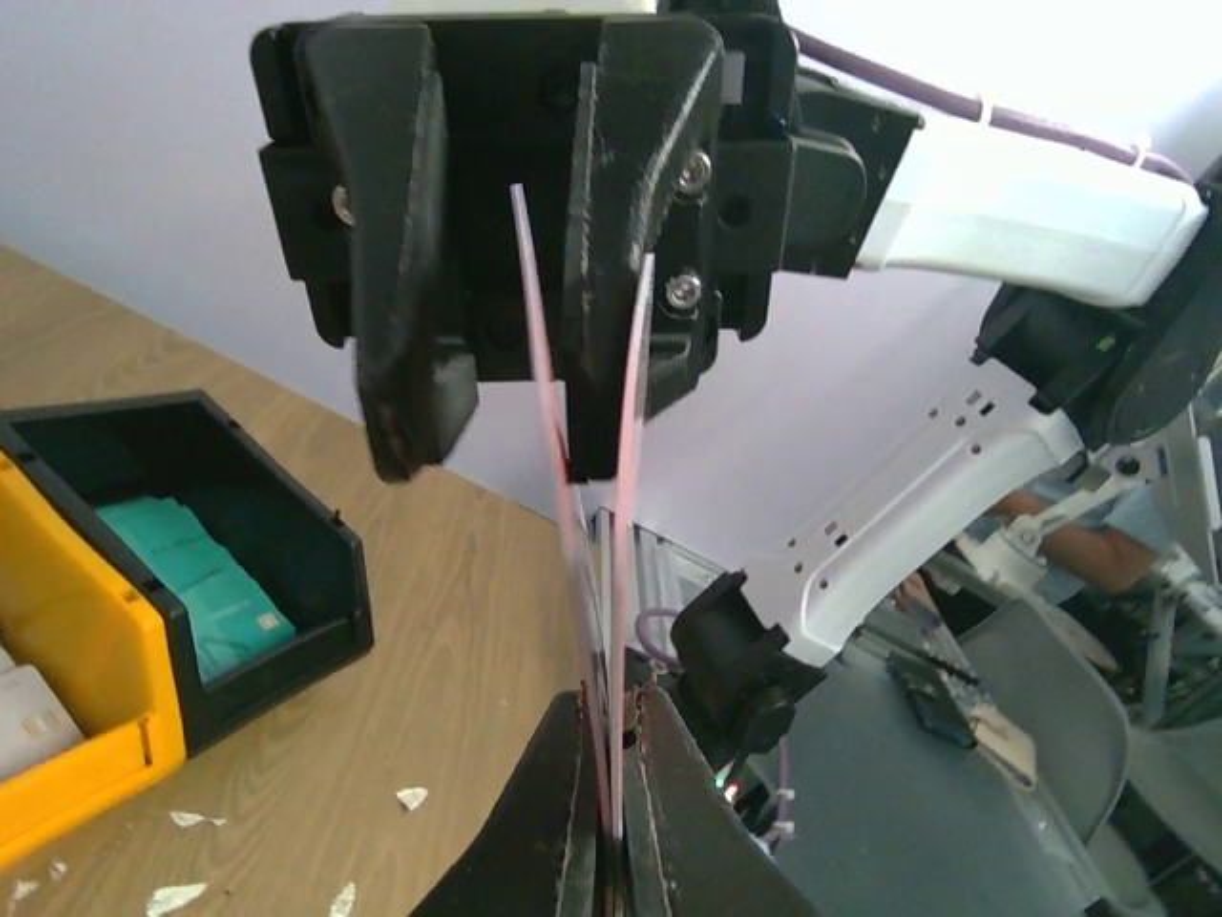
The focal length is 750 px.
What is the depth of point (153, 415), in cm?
41.7
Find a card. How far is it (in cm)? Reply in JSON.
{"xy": [41, 730], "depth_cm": 31.1}
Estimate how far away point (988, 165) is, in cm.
26.7
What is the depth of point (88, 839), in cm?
30.2
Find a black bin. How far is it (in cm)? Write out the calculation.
Pixel: (96, 453)
Opposite edges: (122, 399), (299, 689)
Size in the image = √((299 - 122)² + (689 - 399)²) = 340 px
Actual size ≈ 18.5 cm
Distance from the camera = focal length × actual size / size in the image = 750 × 18.5 / 340 = 40.8 cm
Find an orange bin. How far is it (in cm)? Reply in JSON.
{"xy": [79, 621], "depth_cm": 31.5}
